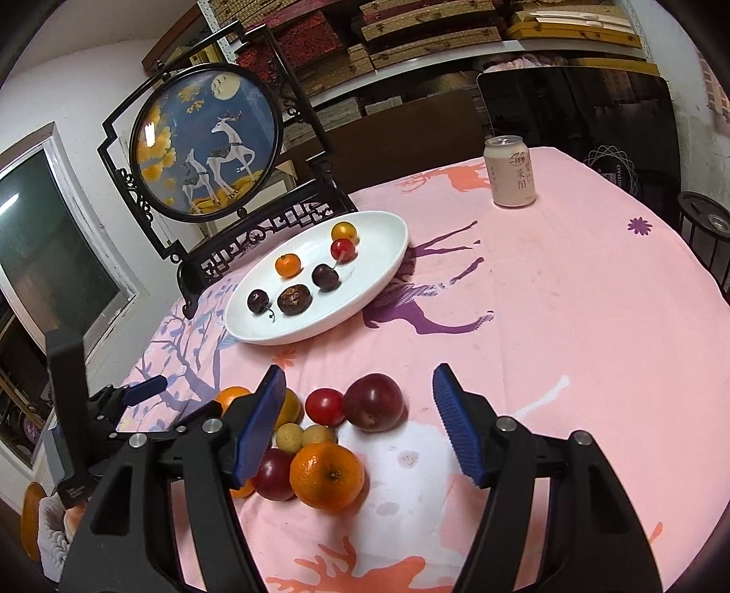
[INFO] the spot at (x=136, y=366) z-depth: 0.412m
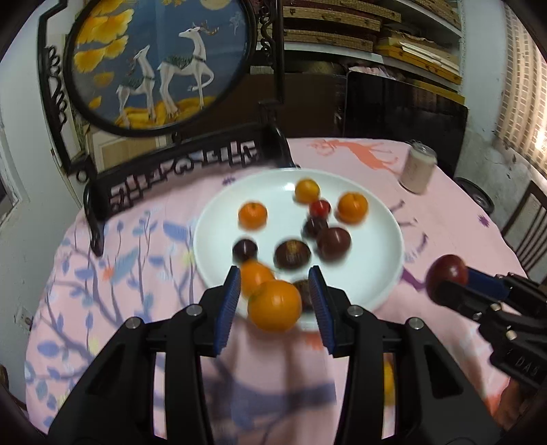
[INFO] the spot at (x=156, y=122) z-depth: 0.260m
